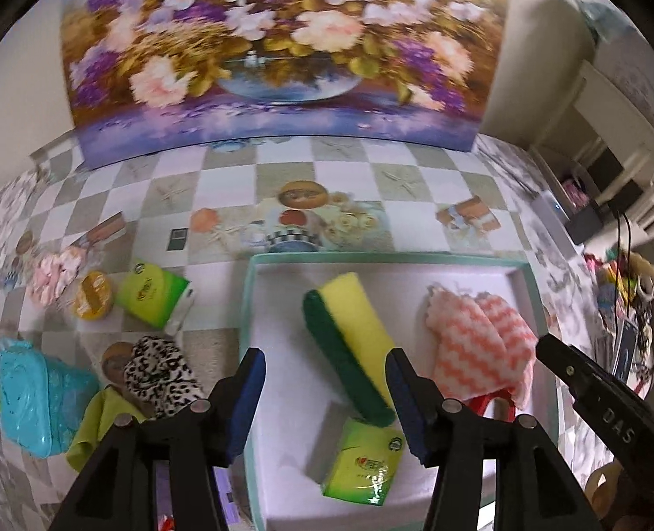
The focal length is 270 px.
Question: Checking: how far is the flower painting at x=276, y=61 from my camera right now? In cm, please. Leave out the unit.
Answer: 24.6

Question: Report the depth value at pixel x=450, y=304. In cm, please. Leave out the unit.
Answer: 22.4

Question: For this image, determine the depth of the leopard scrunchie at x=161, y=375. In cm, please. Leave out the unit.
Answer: 16.2

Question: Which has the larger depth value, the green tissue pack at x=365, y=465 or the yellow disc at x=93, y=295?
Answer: yellow disc

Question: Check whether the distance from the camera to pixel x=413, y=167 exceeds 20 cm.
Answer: Yep.

